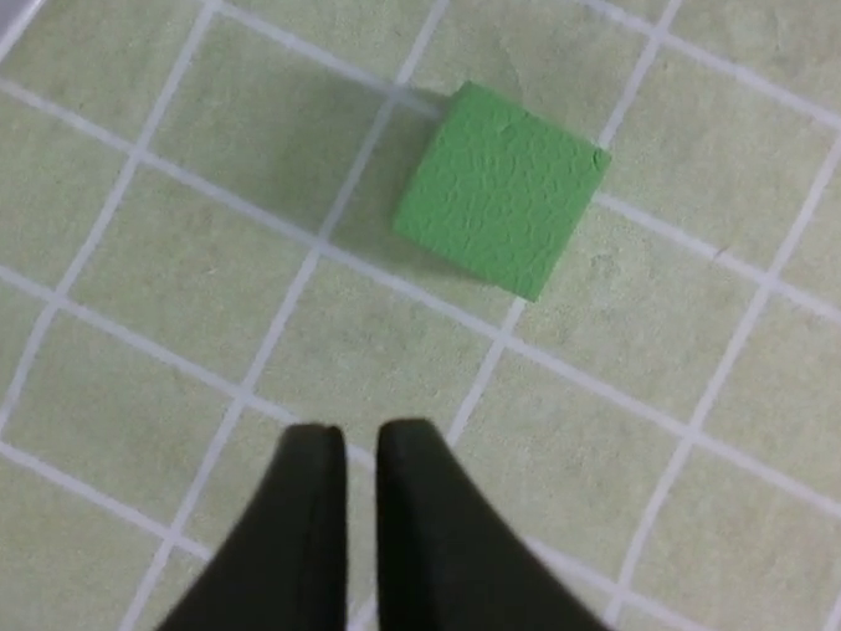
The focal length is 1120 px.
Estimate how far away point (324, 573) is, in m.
0.090
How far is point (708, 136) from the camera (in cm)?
26.6
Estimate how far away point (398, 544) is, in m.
0.102
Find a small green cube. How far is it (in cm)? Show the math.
Pixel: (509, 173)
Endpoints: (460, 266), (538, 118)
Size in the image = √((538 - 460)² + (266 - 118)²) = 167 px
Real size ≈ 3.5 cm
Distance from the camera = focal length × real size / size in the image = 1120 × 3.5 / 167 = 23.5 cm
